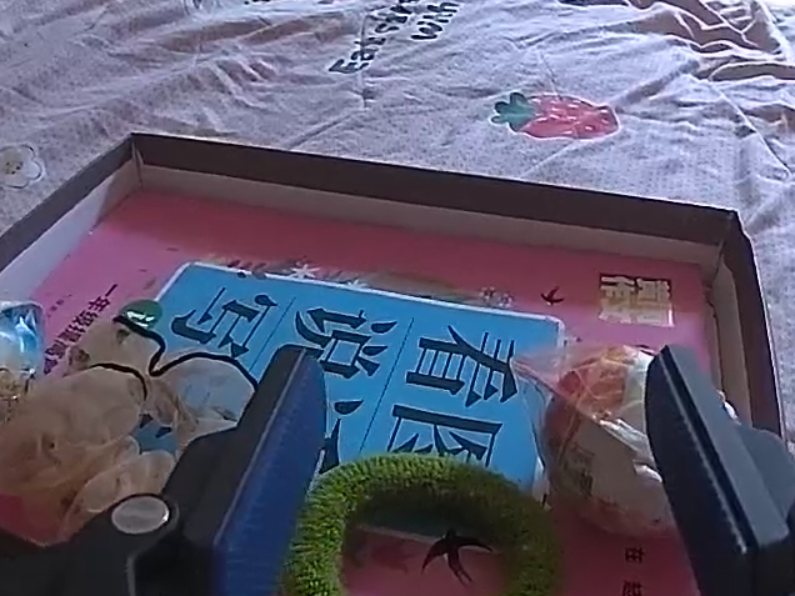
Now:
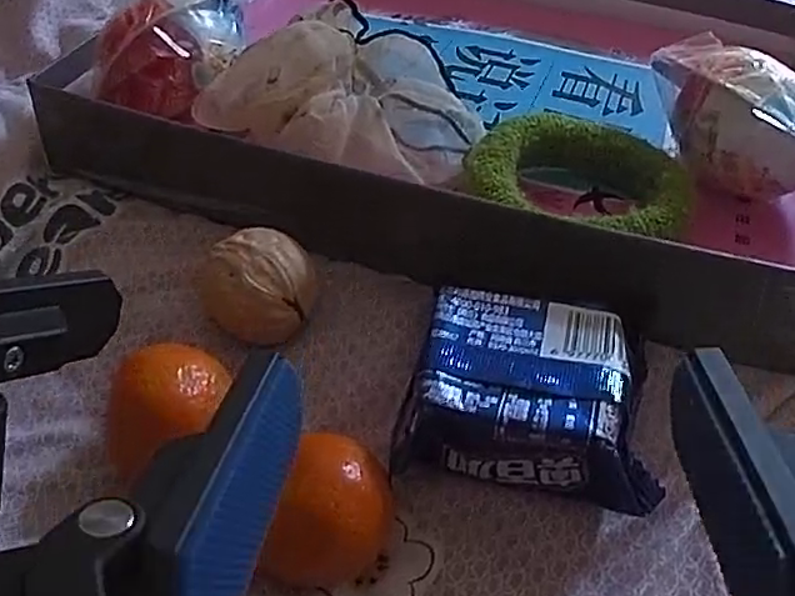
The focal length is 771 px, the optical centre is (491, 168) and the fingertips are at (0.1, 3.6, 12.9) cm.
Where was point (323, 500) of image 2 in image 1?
out of view
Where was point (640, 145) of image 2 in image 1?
[499, 488]
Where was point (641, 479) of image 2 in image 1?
out of view
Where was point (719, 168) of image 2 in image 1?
[598, 514]
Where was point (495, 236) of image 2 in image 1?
out of view
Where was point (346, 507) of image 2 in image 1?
out of view
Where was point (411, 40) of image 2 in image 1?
[222, 353]
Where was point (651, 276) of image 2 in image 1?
out of view
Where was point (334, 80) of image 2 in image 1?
[116, 450]
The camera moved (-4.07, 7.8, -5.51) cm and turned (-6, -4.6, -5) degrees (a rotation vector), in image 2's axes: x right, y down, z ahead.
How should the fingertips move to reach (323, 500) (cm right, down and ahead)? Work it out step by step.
In image 1: out of view, so can't triangulate
Depth ≈ 15.6 cm
Right of the camera ≈ -3.7 cm
Down from the camera ≈ 7.3 cm
Offset = (right, down, depth) - fingertips = (-3.7, 7.3, 15.6) - (0.1, 3.6, 12.9) = (-3.8, 3.7, 2.7) cm
Between the fingers? no
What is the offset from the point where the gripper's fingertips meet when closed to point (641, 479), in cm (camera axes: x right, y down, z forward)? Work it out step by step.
In image 1: out of view, so can't triangulate
Depth ≈ 16.7 cm
Right of the camera ≈ 3.5 cm
Down from the camera ≈ 7.3 cm
Offset = (right, down, depth) - fingertips = (3.5, 7.3, 16.7) - (0.1, 3.6, 12.9) = (3.4, 3.7, 3.8) cm
Between the fingers? no
